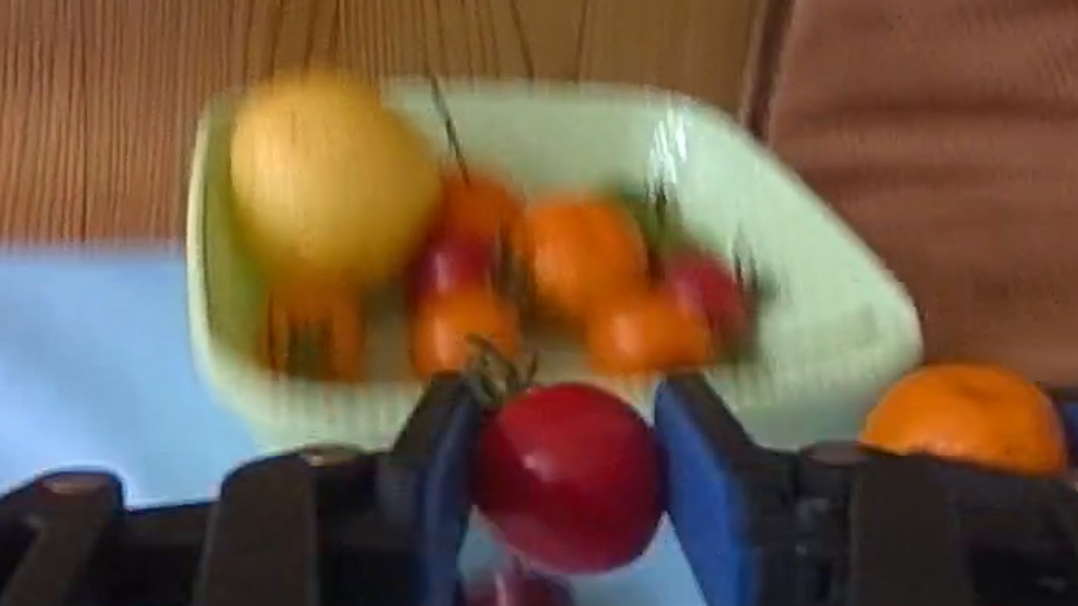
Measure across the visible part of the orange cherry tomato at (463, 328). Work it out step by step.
Real size ≈ 2.9 cm
Edges: (412, 336), (519, 321)
Size in the image = √((519 - 412)² + (336 - 321)²) = 108 px
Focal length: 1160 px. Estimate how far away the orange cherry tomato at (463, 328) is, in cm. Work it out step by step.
Distance = focal length × real size / size in the image = 1160 × 2.9 / 108 = 31.1 cm
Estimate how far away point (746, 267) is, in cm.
35.1
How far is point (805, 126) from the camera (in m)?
0.44
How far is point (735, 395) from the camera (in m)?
0.24
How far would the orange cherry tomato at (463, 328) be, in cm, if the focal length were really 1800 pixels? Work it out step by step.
Distance = focal length × real size / size in the image = 1800 × 2.9 / 108 = 48.3 cm
